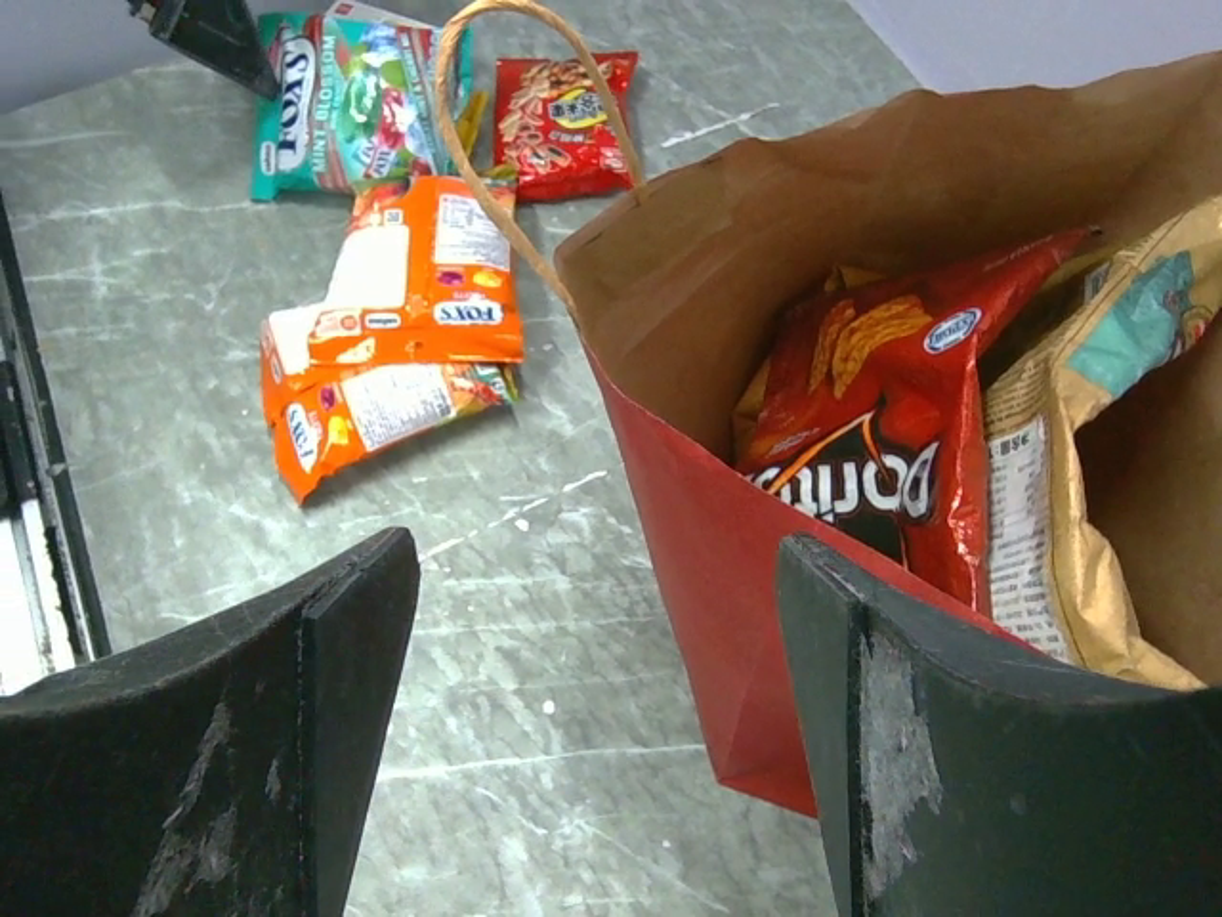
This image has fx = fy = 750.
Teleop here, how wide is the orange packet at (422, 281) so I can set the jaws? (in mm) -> 114
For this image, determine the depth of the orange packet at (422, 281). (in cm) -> 48.1
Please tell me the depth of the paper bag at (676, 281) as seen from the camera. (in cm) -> 34.6
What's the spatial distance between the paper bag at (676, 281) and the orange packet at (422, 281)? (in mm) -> 207
